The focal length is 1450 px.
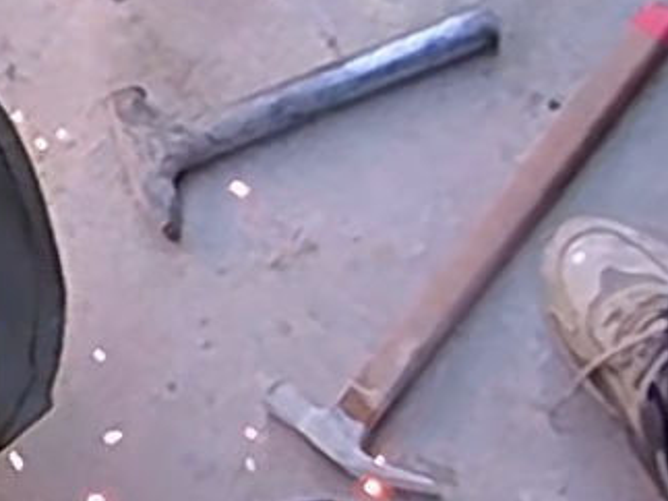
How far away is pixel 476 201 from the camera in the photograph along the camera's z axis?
103.5 centimetres

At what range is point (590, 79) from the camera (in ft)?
3.375

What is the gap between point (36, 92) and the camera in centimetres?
112.5

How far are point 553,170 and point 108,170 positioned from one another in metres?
0.332

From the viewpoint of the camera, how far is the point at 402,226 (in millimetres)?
1046

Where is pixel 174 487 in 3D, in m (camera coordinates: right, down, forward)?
(-0.111, 0.164, 1.002)

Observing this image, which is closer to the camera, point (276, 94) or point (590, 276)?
point (590, 276)

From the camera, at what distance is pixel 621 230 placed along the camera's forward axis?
3.203ft

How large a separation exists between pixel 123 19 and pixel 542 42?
0.328 metres

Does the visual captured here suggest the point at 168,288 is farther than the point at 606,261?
Yes

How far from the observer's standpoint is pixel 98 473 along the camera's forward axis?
1012 mm

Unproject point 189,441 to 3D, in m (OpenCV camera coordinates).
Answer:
(-0.102, 0.134, 1.015)

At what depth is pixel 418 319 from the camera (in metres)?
1.010

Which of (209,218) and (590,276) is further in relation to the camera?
(209,218)

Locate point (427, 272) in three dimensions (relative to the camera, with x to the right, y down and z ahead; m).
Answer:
(0.065, 0.015, 1.027)

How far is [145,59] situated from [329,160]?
0.176 meters

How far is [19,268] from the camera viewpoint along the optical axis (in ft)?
2.632

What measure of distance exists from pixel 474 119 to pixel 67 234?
313mm

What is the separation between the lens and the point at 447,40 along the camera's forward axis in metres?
1.059

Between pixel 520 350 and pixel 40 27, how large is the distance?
18.17 inches

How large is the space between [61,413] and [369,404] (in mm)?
224
